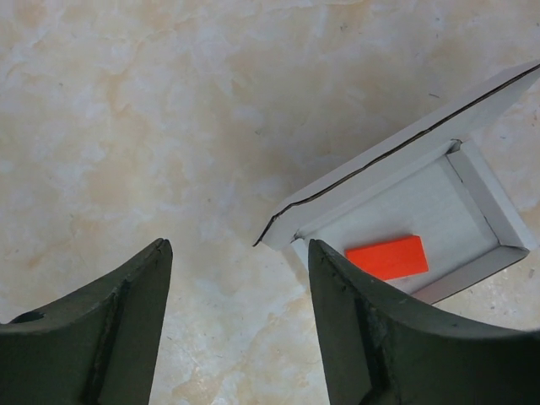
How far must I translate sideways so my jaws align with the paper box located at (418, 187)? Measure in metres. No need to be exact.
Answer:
It's 0.13 m to the right.
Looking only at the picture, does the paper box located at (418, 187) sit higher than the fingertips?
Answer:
Yes.
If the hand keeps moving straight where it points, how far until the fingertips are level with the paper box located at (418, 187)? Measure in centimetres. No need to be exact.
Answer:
The paper box located at (418, 187): 9 cm.
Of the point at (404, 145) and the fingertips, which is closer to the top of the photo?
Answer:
The point at (404, 145) is nearer the top of the photo than the fingertips.
